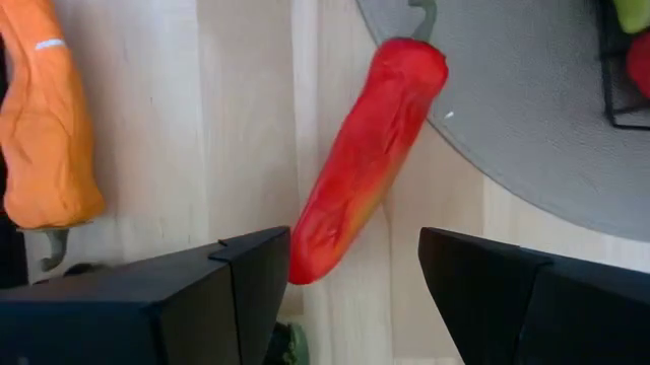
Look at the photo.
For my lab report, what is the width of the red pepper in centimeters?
3.0 cm
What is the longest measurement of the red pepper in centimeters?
11.3 cm
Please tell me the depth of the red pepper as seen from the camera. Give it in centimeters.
13.6 cm
